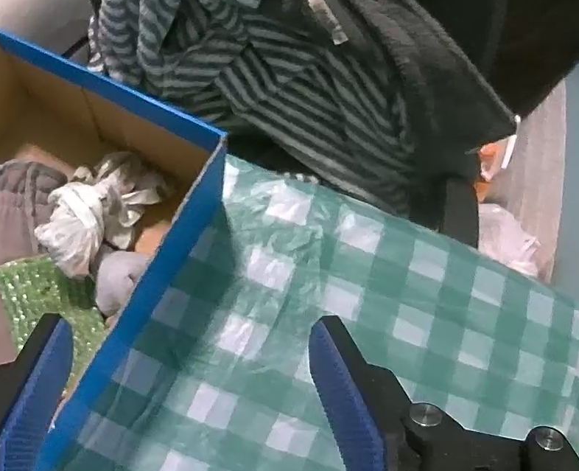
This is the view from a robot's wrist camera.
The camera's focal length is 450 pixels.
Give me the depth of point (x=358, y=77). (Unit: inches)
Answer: Roughly 20.6 inches.
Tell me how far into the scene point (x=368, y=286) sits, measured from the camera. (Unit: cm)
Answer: Roughly 38.4 centimeters from the viewpoint.
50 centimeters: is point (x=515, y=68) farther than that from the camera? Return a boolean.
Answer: true
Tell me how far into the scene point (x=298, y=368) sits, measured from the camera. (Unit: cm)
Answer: Depth: 35.2 centimeters.
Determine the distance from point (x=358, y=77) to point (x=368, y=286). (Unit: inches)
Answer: It's about 10.7 inches.
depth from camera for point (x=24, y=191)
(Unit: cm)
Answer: That's 30.3 centimeters.
